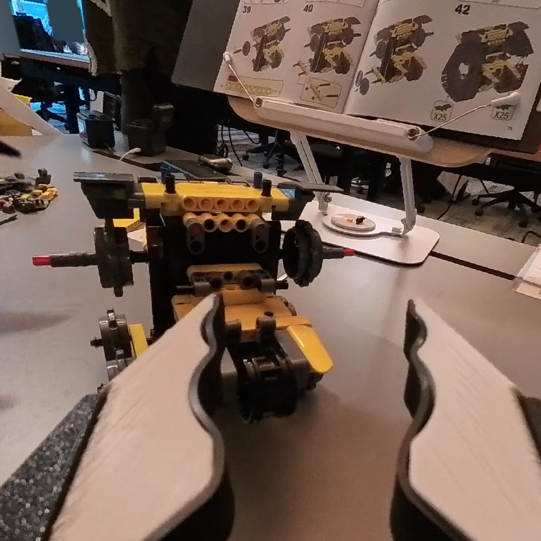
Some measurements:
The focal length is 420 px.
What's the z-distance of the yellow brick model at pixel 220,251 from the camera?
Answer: 232 mm
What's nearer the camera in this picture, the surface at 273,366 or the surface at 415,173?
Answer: The surface at 273,366
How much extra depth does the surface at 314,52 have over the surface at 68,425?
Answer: 412 mm
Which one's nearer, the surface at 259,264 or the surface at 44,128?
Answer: The surface at 259,264
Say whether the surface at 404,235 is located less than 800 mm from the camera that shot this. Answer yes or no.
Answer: Yes
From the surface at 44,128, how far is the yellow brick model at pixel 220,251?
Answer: 887 mm
